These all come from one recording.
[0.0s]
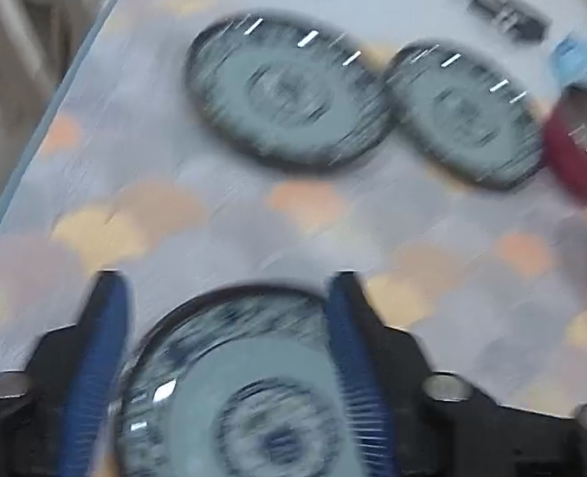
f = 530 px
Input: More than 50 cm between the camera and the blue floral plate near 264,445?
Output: nope
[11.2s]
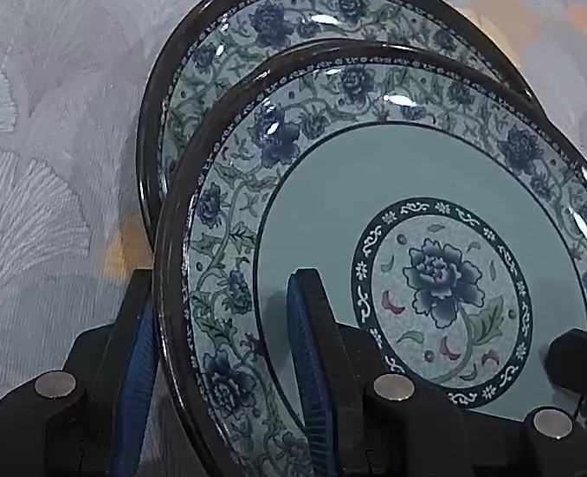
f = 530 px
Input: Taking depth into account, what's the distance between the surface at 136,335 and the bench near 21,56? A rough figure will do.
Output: approx. 11 cm
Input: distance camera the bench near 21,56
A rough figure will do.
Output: approx. 15 cm
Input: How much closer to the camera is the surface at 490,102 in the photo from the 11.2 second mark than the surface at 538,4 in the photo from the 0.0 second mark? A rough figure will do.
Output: 59 cm
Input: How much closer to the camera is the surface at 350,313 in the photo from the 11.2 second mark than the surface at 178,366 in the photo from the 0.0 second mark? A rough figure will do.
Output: 14 cm
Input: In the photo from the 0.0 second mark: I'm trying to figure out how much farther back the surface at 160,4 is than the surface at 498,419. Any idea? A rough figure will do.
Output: approx. 37 cm
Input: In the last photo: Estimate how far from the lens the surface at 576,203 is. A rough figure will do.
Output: approx. 18 cm
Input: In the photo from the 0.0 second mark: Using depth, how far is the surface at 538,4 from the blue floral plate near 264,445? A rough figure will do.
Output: approx. 82 cm
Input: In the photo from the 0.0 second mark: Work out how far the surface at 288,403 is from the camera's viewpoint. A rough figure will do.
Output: approx. 29 cm
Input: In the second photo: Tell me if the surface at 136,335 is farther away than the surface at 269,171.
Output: nope
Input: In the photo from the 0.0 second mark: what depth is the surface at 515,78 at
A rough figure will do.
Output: approx. 60 cm
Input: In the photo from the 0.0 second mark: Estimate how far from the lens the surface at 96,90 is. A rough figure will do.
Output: approx. 37 cm
